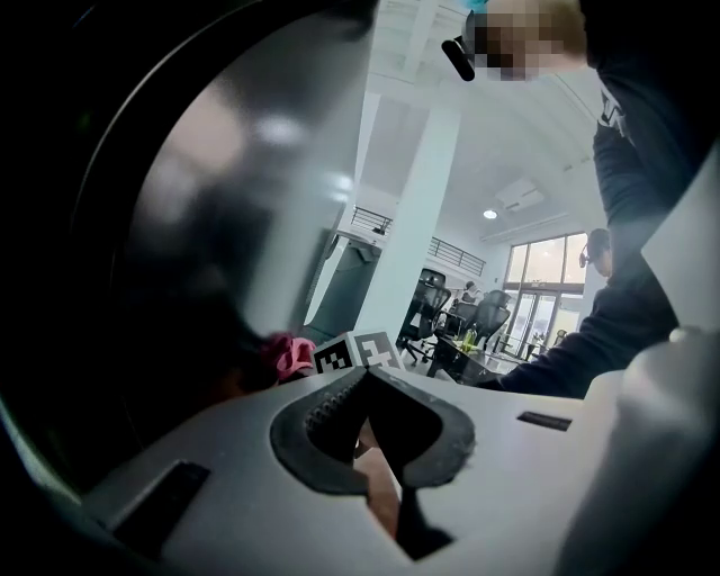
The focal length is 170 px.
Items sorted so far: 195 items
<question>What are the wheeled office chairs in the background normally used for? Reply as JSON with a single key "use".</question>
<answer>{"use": "sitting at a desk or table"}</answer>
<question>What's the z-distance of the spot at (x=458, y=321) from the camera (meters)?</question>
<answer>It's 2.45 m away.</answer>
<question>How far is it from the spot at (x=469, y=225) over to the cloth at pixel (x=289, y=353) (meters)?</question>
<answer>About 8.13 m, straight-line.</answer>
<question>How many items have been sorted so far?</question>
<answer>So far, 195 items have been sorted.</answer>
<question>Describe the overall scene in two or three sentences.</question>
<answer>A wide-angle view from a gripper looks out into a bright, high-ceilinged indoor space with a pale column, desks, black office chairs and large windows. A person in dark clothing leans in from the right, their face pixelated, and other people are further back. Black-and-white patterned markers and something pink and crumpled are just beyond the gripper.</answer>
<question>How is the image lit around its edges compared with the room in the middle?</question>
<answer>Dark edges, bright room</answer>
